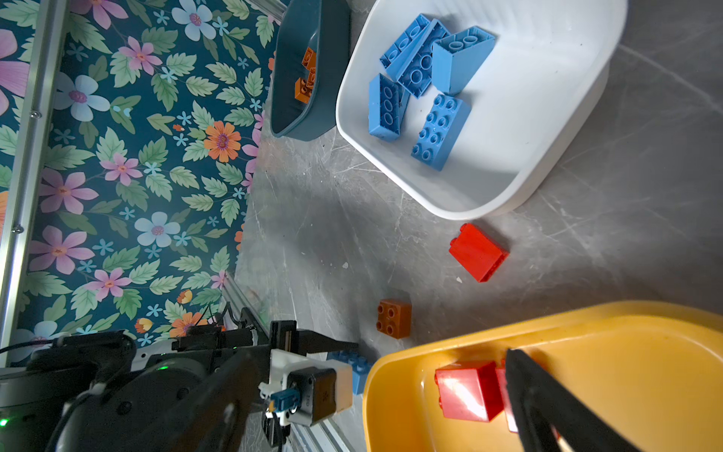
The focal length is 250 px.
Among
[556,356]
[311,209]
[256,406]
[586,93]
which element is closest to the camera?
[586,93]

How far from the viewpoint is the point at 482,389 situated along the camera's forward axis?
18.1 centimetres

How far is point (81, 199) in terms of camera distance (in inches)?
22.29

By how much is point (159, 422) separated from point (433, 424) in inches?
9.63

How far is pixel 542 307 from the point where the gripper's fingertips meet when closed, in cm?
15.8

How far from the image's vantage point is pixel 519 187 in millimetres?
151

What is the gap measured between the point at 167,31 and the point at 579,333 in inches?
36.37

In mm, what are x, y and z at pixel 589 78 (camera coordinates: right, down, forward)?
(111, -70, 134)

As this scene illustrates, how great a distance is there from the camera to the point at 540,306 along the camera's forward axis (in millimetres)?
191

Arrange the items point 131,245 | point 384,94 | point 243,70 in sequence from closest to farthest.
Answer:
point 384,94, point 131,245, point 243,70

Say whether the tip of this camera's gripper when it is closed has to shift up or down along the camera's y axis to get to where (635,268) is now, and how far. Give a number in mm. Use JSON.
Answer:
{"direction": "up", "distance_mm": 20}

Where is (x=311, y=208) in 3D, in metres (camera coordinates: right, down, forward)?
(-0.119, -0.016, 0.453)

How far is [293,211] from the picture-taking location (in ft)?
1.65

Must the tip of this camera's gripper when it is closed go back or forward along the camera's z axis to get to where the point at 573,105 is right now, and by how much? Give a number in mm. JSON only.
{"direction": "forward", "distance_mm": 43}

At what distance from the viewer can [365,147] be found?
0.28 meters

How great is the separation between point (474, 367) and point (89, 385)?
29.0cm

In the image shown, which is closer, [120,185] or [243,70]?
[120,185]

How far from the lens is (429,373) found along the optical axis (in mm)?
243

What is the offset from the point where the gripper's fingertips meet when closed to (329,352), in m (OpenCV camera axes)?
(-0.059, 0.105, 0.216)

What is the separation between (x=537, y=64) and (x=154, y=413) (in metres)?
0.39

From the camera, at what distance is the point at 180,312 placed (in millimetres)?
726

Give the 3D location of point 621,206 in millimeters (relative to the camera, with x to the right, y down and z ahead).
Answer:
(160, -7, 166)

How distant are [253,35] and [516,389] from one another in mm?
934

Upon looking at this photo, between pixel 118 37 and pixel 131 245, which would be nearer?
pixel 118 37

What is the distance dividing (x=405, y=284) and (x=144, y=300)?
2.523ft

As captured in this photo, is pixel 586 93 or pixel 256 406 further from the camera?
pixel 256 406

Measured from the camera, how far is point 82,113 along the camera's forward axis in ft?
1.78
